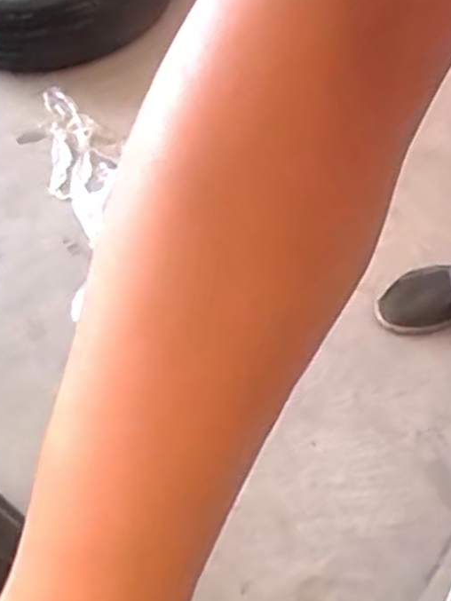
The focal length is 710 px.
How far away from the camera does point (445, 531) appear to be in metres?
1.003

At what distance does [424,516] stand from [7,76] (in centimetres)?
114.8

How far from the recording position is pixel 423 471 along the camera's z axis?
1.042m

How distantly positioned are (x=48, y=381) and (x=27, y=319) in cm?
12.4

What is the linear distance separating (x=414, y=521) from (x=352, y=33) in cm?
92.2

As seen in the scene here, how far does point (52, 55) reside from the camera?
139.1 cm

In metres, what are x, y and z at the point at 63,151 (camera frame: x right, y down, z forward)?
(-0.305, -0.284, 1.342)

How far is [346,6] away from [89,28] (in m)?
1.271

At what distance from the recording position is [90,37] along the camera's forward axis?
1.386m

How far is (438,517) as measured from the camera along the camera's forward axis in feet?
3.317

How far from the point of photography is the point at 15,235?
50.34 inches

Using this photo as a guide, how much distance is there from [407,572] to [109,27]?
111.8 cm

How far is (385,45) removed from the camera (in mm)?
212

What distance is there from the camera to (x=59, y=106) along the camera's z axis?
1.402m

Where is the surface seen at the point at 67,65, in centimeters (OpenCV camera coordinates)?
(-32.2, -48.5, 144.5)

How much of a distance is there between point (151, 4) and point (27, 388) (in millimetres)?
831

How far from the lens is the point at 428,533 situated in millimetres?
1003

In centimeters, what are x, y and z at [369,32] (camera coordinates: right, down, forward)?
(4.4, -8.2, 20.9)
